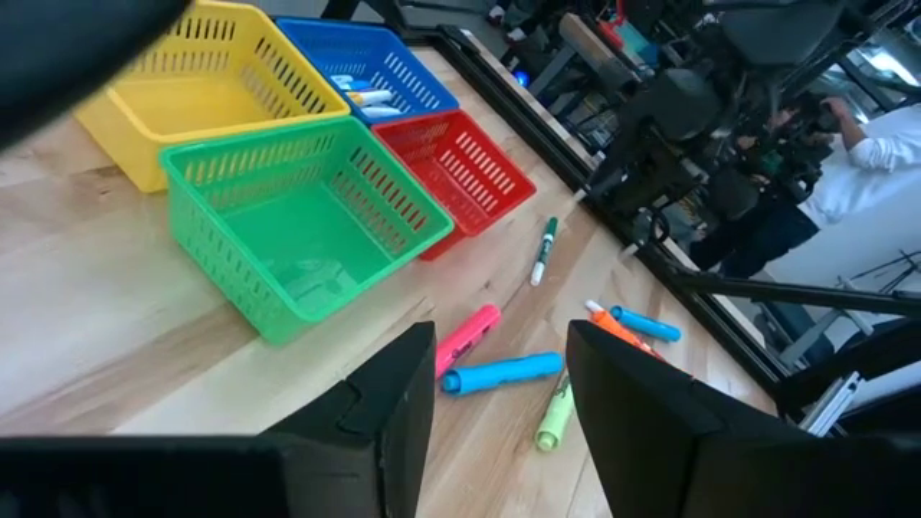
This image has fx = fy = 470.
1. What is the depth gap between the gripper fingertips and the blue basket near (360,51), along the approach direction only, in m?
0.415 m
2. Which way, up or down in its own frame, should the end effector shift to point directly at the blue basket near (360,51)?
Up
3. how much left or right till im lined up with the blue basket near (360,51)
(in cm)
Left: 11.6 cm
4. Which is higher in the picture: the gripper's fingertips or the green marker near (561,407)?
The gripper's fingertips
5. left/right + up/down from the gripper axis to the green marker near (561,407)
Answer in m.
Right: 0.064 m, down: 0.168 m
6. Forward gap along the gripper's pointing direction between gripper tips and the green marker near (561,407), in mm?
199 mm
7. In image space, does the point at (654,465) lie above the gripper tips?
No
